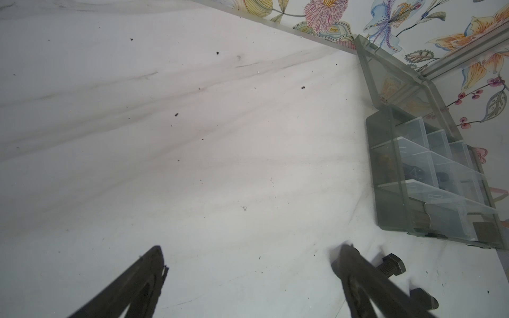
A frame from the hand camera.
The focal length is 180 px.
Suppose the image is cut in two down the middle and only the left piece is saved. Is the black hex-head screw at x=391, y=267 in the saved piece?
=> no
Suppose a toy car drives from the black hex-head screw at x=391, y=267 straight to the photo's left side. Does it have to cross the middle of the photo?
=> yes
